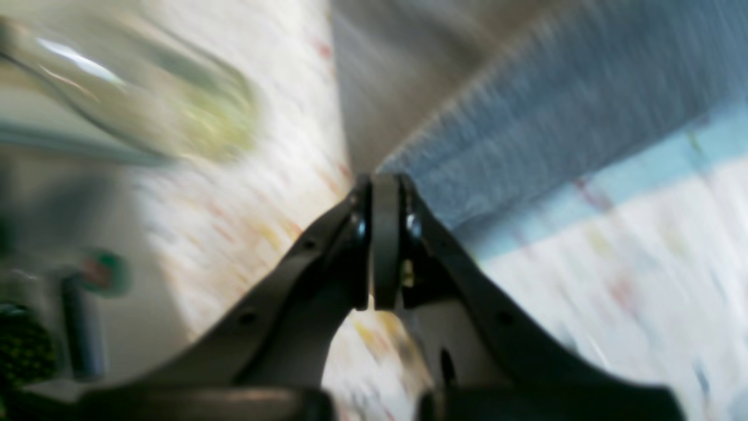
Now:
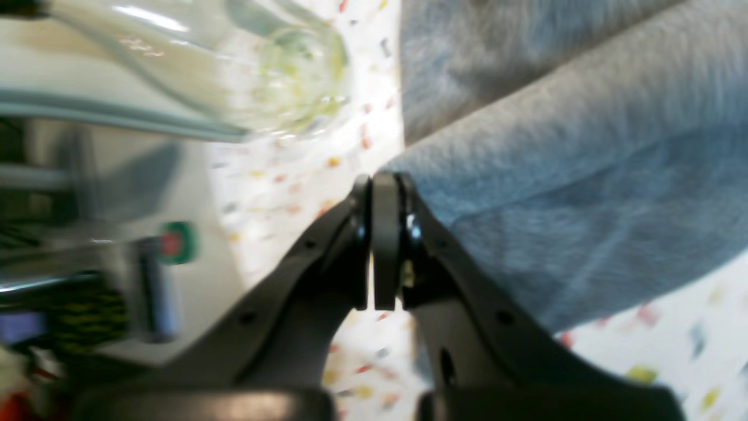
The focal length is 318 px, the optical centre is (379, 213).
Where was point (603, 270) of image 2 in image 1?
hidden
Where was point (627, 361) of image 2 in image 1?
hidden
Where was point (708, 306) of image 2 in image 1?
[517, 287]
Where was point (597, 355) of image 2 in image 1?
hidden
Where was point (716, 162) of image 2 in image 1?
[506, 190]
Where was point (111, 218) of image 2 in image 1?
[36, 253]
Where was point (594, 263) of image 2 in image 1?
hidden
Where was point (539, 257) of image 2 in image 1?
hidden
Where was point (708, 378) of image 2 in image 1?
hidden
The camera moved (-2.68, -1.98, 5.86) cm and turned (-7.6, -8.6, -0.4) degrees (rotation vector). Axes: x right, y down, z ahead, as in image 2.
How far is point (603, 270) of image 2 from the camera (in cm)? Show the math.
Same point in image 1: hidden, so can't triangulate
Depth by eye ≈ 15.3 cm
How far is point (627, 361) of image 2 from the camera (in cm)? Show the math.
Same point in image 1: hidden, so can't triangulate
Depth by eye ≈ 15.9 cm
